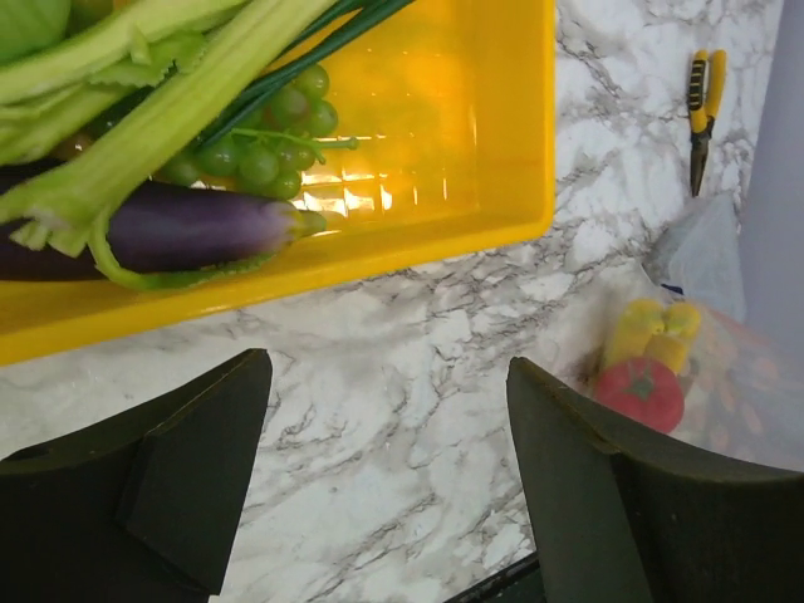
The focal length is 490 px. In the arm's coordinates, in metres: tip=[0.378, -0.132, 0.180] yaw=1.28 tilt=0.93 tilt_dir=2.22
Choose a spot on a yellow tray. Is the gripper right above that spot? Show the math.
Yellow tray: at (445, 91)
Spot straight below the gripper: (216, 302)
Offset right in the picture ≈ 0.160 m
Offset up in the picture ≈ 0.135 m
Picture right, in the arm's axes = (cos(yaw), sin(yaw)) = (cos(1.28), sin(1.28)) = (0.287, 0.958)
Picture up, in the arm's axes = (-sin(yaw), cos(yaw)) = (-0.958, 0.287)
Move = offset right × picture right + offset up × picture up = 0.160 × (0.287, 0.958) + 0.135 × (-0.958, 0.287) = (-0.083, 0.192) m
New position = tip + move = (0.378, -0.132) + (-0.083, 0.192) = (0.295, 0.060) m
Distance to move = √((-0.083)² + 0.192²) = 0.209 m
Lined up (within 0.02 m)? 0.209 ≥ 0.02, so no
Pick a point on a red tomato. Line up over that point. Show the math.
Red tomato: at (637, 388)
Spot straight below the gripper: (216, 302)
Offset right in the picture ≈ 0.367 m
Offset up in the picture ≈ -0.113 m
Picture right, in the arm's axes = (cos(yaw), sin(yaw)) = (cos(1.28), sin(1.28)) = (0.287, 0.958)
Picture up, in the arm's axes = (-sin(yaw), cos(yaw)) = (-0.958, 0.287)
Move = offset right × picture right + offset up × picture up = 0.367 × (0.287, 0.958) + (-0.113) × (-0.958, 0.287) = (0.214, 0.319) m
New position = tip + move = (0.378, -0.132) + (0.214, 0.319) = (0.592, 0.187) m
Distance to move = √(0.214² + 0.319²) = 0.384 m
Lined up already (within 0.02 m)? 0.384 ≥ 0.02, so no
